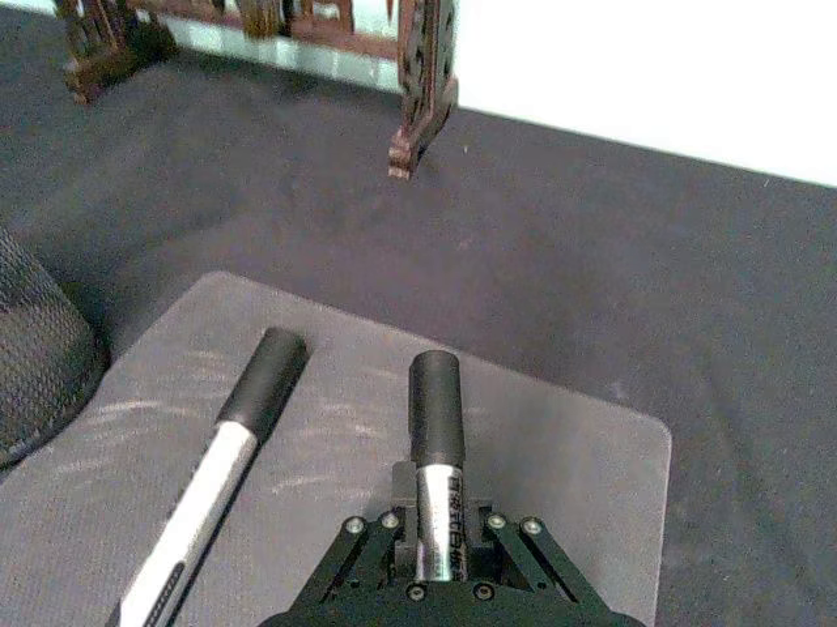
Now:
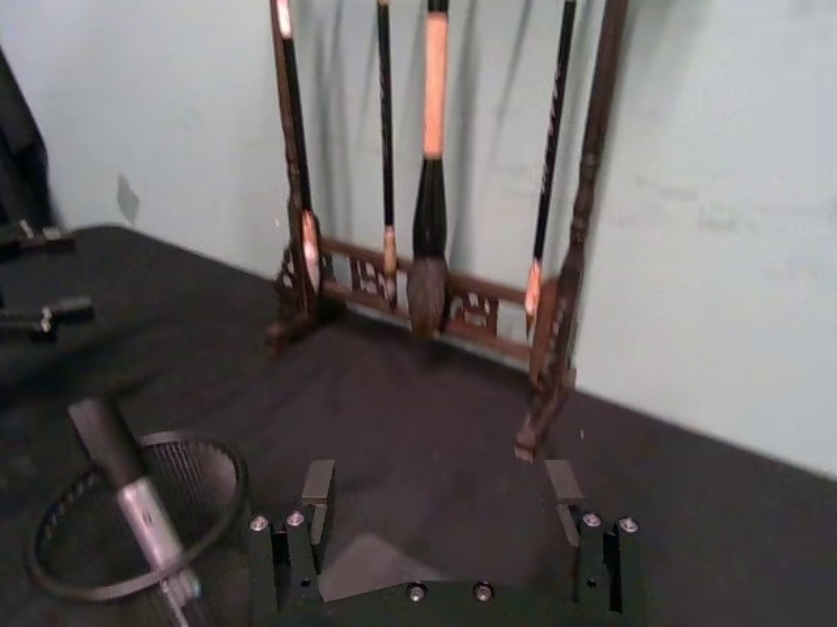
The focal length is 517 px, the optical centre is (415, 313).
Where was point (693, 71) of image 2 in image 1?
out of view
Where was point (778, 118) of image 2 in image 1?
out of view
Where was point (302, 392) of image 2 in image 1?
[124, 138]
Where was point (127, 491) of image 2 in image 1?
out of view
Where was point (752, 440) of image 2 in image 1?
[645, 136]
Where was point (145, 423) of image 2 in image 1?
out of view
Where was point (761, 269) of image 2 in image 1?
out of view
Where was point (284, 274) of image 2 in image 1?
out of view
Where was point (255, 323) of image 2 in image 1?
[53, 69]
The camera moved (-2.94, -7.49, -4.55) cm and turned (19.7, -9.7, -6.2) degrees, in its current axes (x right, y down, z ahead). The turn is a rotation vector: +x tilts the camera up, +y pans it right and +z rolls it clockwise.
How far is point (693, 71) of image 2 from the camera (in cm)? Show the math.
Same point in image 1: out of view, so can't triangulate
Estimated depth ≈ 30.0 cm
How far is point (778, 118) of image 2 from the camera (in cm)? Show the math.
Same point in image 1: out of view, so can't triangulate
Estimated depth ≈ 28.6 cm
